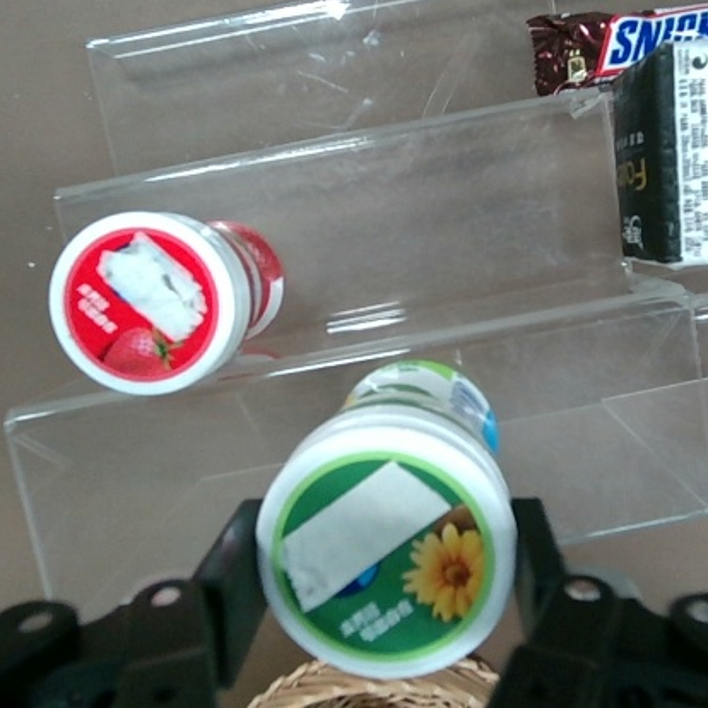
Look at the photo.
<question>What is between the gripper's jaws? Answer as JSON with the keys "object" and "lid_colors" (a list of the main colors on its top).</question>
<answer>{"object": "round container", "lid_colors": ["white", "green", "yellow"]}</answer>
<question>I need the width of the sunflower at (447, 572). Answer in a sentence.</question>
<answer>For the sunflower at (447, 572), the width is 1.4 cm.</answer>
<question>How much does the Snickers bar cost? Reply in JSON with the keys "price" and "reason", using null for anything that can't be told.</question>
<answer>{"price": null, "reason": "The photo doesn't show what the bar costs."}</answer>
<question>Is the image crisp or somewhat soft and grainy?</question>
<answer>Somewhat soft and grainy</answer>
